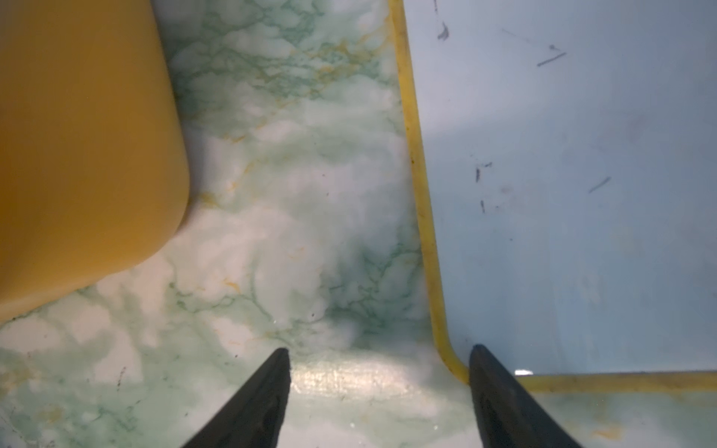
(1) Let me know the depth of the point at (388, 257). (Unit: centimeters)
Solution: 10.7
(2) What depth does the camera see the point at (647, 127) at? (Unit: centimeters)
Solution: 8.7
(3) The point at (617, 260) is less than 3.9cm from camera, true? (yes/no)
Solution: no
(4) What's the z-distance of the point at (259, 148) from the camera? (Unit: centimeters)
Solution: 11.7
